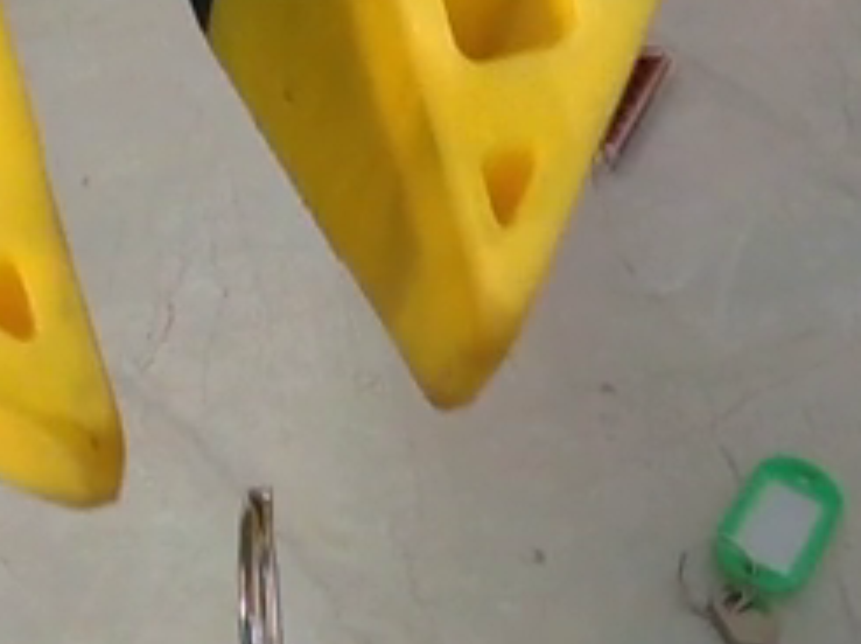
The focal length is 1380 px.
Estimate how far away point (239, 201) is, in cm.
40.8
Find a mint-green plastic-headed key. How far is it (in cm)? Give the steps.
Pixel: (771, 540)
Opposite edges: (733, 505), (824, 550)
Apparent size = √((824 − 733)² + (550 − 505)²) = 102 px
Physical size ≈ 2.3 cm
Distance = focal length × physical size / apparent size = 1380 × 2.3 / 102 = 31.1 cm
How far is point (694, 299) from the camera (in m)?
0.391
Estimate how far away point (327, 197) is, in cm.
12.9
